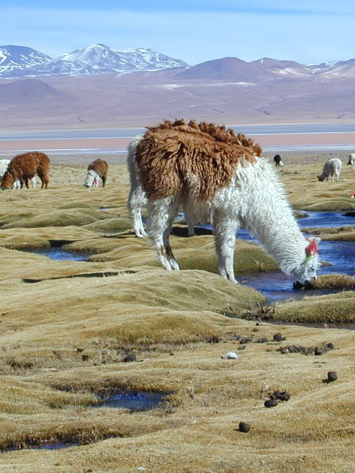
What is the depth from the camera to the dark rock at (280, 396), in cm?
823.4
